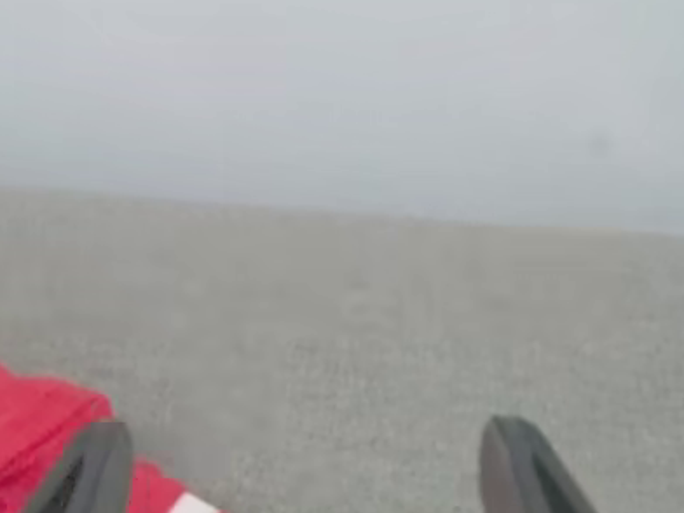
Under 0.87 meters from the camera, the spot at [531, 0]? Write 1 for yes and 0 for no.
1

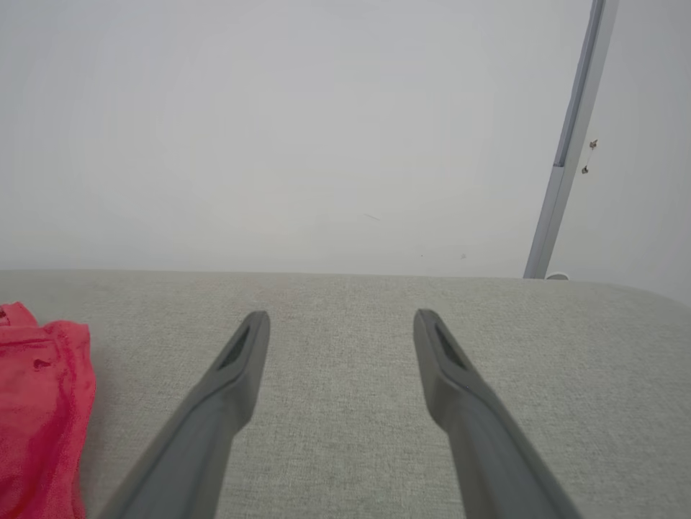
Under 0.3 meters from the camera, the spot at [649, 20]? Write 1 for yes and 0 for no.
0

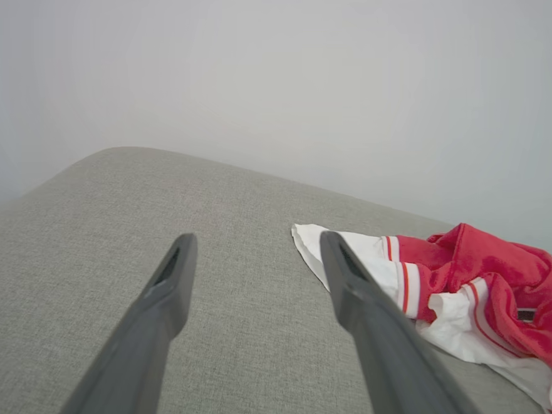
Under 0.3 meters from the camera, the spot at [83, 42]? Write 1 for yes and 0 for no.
0

